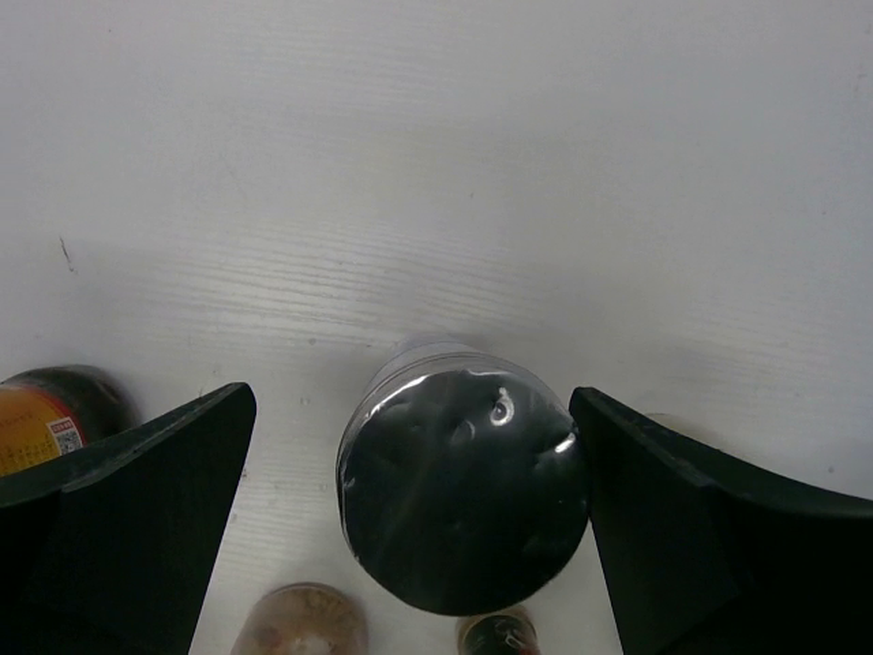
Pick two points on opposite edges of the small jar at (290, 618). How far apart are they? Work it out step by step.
Real span ≈ 5.6 cm
Opposite edges: (248, 618), (364, 618)
Span in the image = 364 - 248 = 116 px
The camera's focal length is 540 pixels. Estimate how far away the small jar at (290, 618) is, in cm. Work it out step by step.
Depth = focal length × real span / span in the image = 540 × 5.6 / 116 = 26.1 cm
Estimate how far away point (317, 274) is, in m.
0.255
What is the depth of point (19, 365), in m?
0.251
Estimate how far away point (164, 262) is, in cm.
25.2
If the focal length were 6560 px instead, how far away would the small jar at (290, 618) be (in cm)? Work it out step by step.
Depth = focal length × real span / span in the image = 6560 × 5.6 / 116 = 316.7 cm
